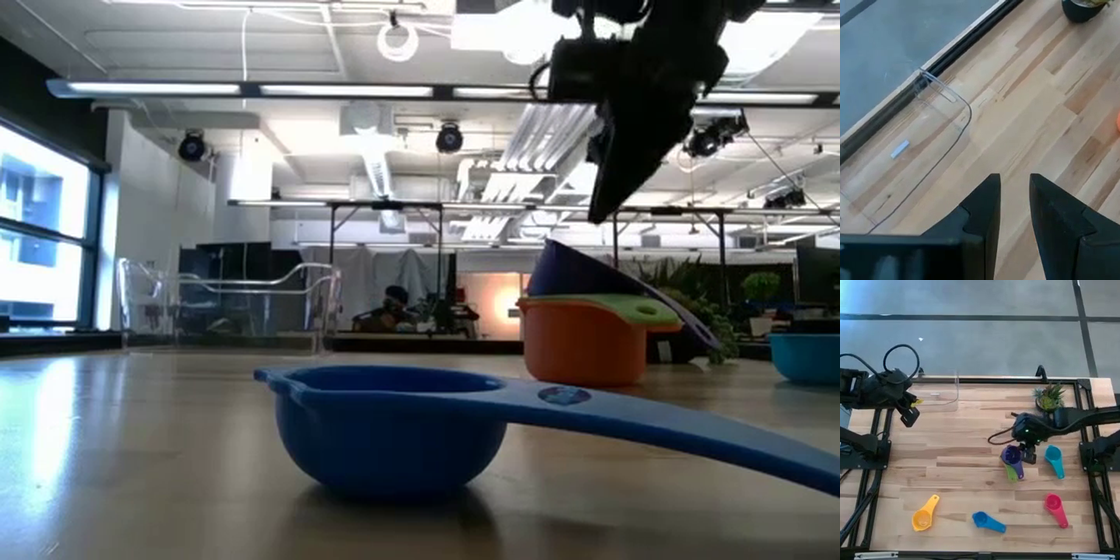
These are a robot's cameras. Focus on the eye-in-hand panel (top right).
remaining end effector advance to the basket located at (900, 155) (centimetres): 33.7
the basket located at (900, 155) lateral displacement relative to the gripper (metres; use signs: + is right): -0.189
